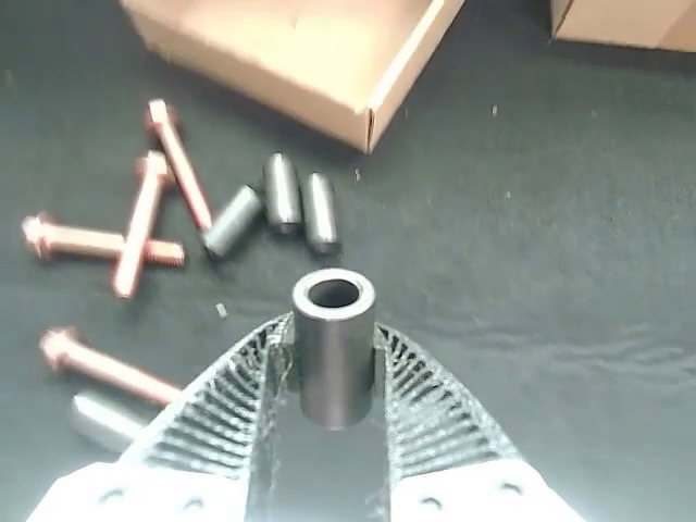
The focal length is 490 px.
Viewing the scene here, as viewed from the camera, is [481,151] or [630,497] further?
[481,151]

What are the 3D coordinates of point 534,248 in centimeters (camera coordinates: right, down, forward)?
(9.9, -0.3, 25.6)

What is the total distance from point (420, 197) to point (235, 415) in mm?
192

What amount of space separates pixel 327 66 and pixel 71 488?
0.853ft

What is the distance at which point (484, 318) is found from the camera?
245mm

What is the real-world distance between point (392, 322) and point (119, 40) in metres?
0.232

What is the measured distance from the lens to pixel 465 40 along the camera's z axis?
11.79 inches

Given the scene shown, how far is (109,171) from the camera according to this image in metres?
0.269

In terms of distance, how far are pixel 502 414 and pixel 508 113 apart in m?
0.164

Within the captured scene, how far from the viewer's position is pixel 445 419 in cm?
9.3

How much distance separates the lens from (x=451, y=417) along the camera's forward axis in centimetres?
9.4

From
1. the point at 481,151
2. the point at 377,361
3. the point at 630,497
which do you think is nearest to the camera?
the point at 377,361

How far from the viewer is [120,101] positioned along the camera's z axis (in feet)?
0.928

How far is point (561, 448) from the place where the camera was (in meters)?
0.228

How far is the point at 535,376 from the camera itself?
9.31 inches

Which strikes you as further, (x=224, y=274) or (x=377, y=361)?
(x=224, y=274)

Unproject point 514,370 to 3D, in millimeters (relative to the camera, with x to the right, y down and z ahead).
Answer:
(82, 56, 238)

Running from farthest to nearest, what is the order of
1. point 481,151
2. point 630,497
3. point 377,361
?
1. point 481,151
2. point 630,497
3. point 377,361

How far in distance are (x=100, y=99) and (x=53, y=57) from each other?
0.145ft

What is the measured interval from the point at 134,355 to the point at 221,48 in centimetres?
16.0

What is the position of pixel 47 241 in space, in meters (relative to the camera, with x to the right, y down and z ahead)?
(-0.143, -0.006, 0.241)

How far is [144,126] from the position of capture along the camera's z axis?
278 mm

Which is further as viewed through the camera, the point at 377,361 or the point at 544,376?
the point at 544,376
